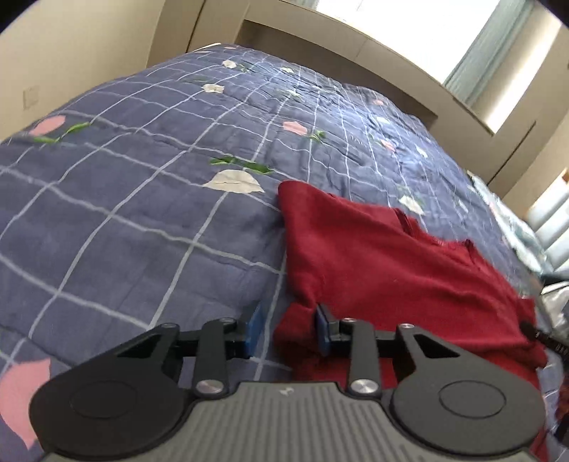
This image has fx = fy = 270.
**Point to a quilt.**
[142, 213]

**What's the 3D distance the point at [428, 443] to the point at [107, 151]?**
The estimated distance from the point at [107, 151] to the point at [428, 443] is 10.9 in.

